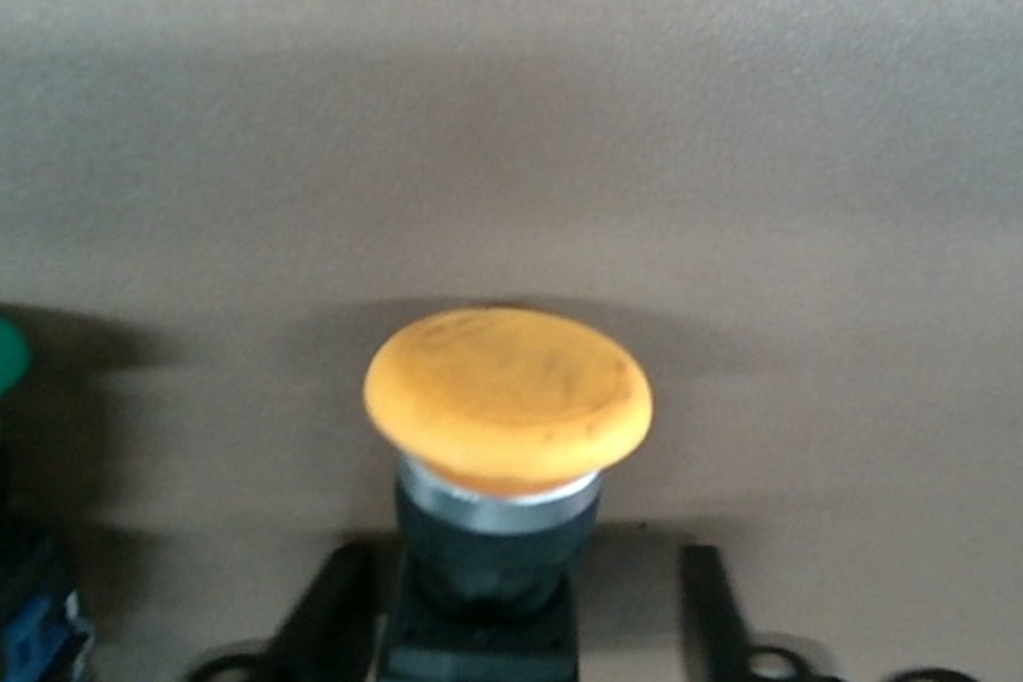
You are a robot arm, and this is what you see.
Q: Quick one: is the orange-yellow button located at (518, 401) under 0.02 m wide? True or false?
A: false
